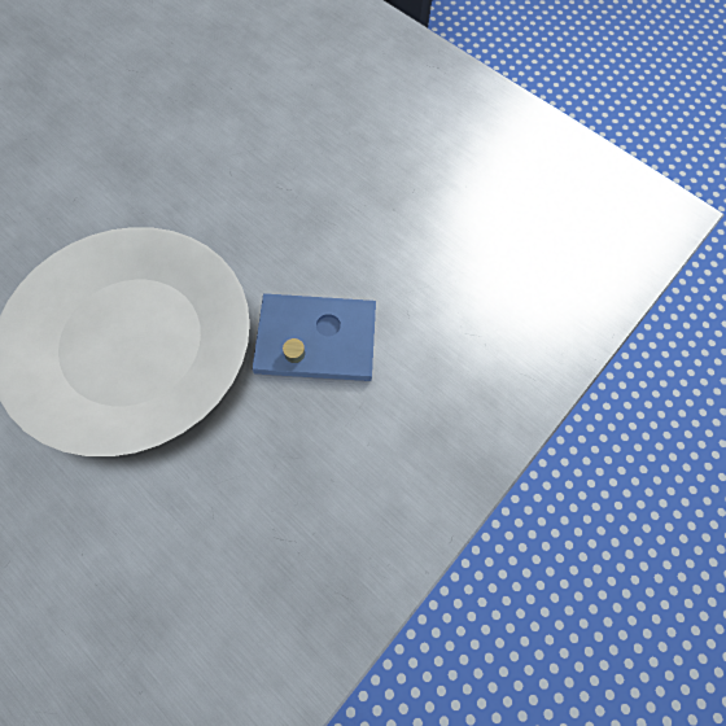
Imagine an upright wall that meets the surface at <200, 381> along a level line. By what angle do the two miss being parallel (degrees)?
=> 69 deg
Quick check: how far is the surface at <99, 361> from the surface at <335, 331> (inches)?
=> 8 in
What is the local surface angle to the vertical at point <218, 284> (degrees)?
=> 69 deg
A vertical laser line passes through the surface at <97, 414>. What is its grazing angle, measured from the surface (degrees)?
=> 69 deg
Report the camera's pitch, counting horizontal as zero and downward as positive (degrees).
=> 68 deg
